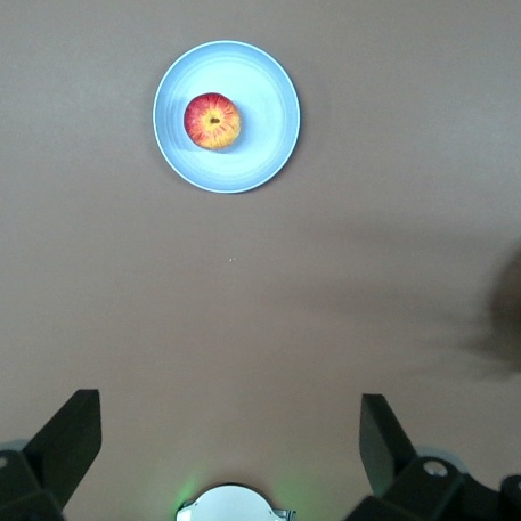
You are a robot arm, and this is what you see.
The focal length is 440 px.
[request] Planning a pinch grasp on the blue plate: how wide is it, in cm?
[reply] 20.0 centimeters
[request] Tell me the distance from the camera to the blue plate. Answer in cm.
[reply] 61.6 centimeters
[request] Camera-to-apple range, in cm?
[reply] 56.0 centimeters
